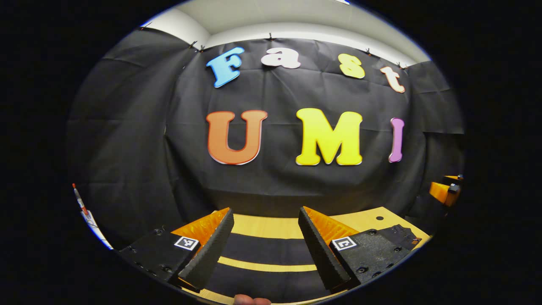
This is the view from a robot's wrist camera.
### Tell me the distance from the camera to the light wooden worktop near (364, 220).
(a) 91.6cm (b) 278.1cm (c) 159.6cm (d) 52.6cm
d

### Tell me the distance from the camera to the point at (269, 108).
(a) 122.7cm (b) 61.1cm
b

### Estimate the distance between the camera and the point at (214, 172).
(a) 63.0cm (b) 30.3cm
a

### distance camera the point at (251, 137)
(a) 99.2cm (b) 61.7cm (c) 38.3cm
b

